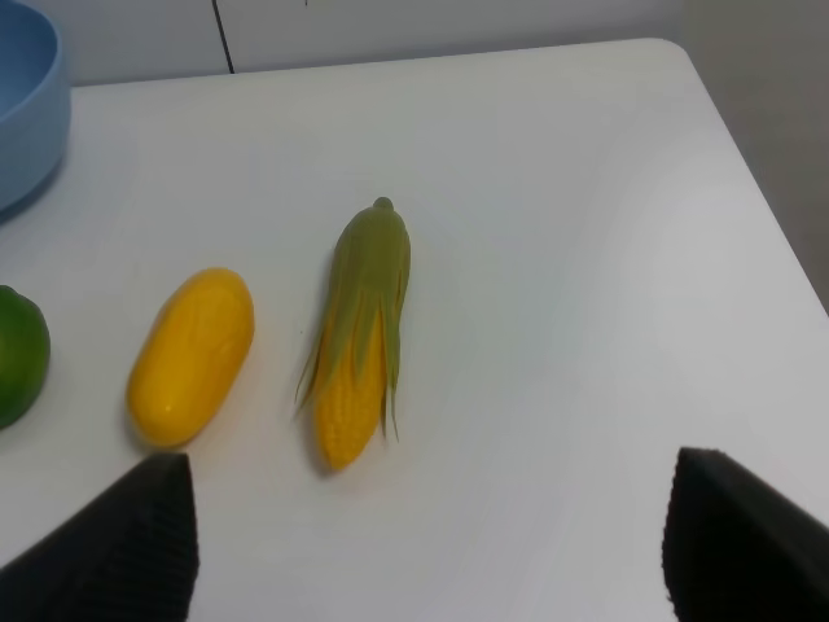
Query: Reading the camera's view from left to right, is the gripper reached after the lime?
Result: Yes.
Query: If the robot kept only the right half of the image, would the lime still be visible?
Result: No.
